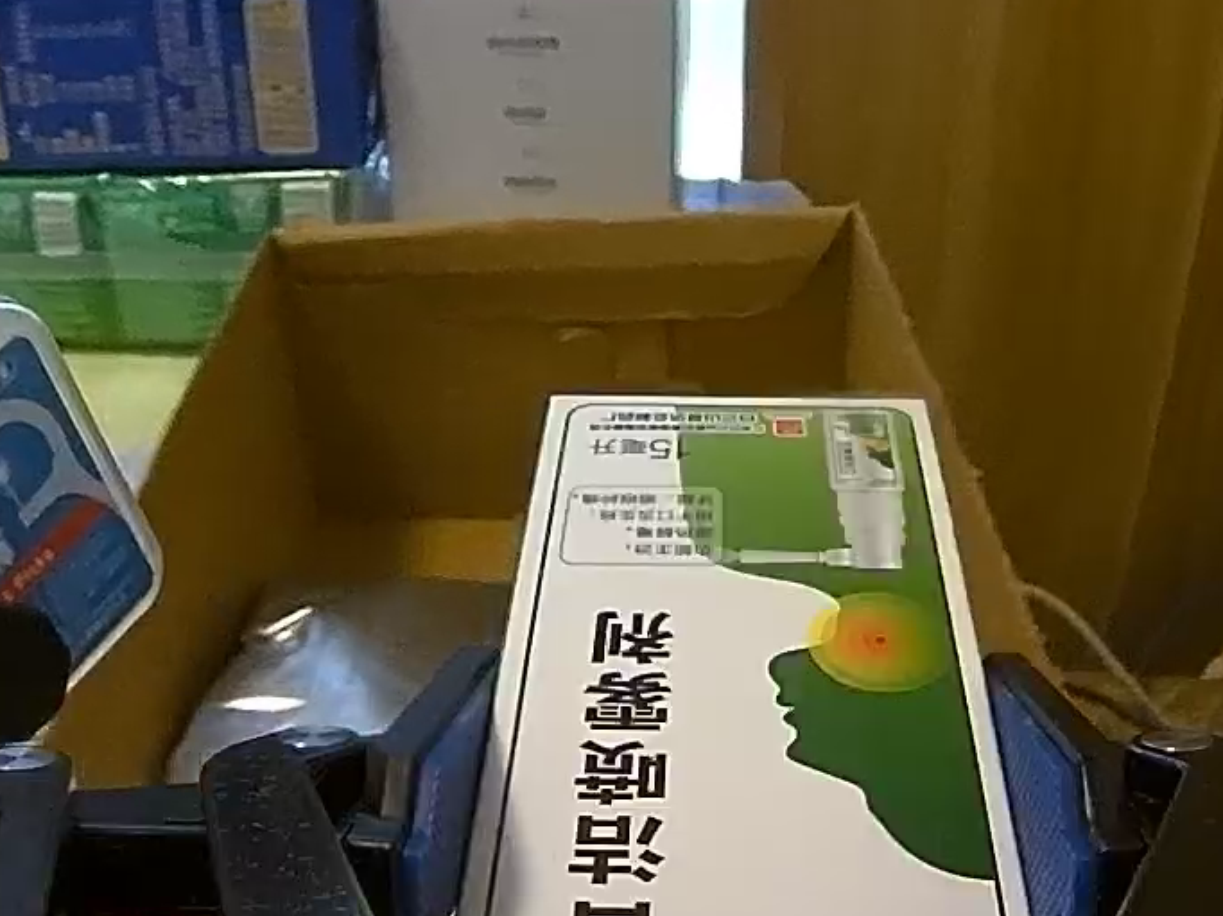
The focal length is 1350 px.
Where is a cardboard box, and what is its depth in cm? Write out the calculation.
Location: (529, 20)
Edges: (383, 62), (675, 52)
Span in the image = sqrt((675 - 383)^2 + (62 - 52)^2) = 292 px
Actual span ≈ 12.9 cm
Depth = focal length * actual span / span in the image = 1350 * 12.9 / 292 = 59.6 cm
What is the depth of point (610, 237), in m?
0.459
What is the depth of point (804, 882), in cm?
10.8
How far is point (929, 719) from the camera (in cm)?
12.5
